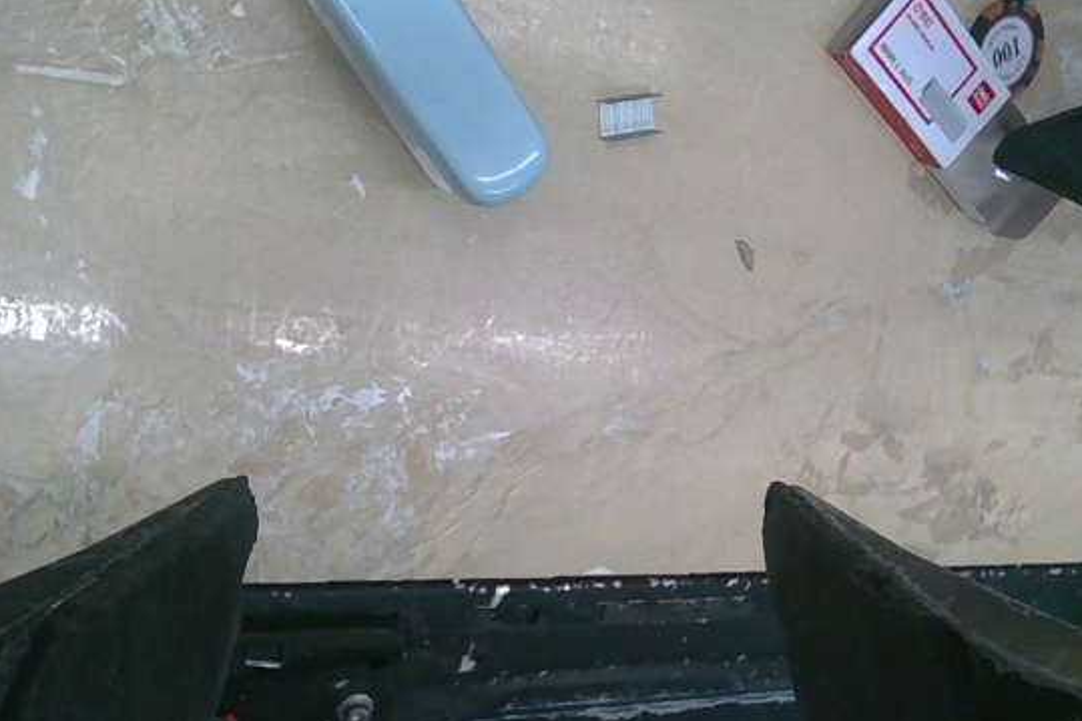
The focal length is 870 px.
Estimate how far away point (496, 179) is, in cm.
22.8
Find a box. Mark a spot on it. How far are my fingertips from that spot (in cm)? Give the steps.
Where the fingertips would meet: at (508, 497), depth ≈ 14.8 cm
Box: at (906, 51), depth ≈ 30.4 cm
Ahead = object depth - fingertip depth = 30.4 - 14.8 = 15.6 cm
Right of the fingertips ≈ 13.2 cm
Down from the fingertips ≈ -13.2 cm
Total distance = √(ahead² + right² + down²) = √(15.6² + 13.2² + (-13.2)²) = 24.3 cm
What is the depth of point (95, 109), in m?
0.235
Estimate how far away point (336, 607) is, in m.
0.313
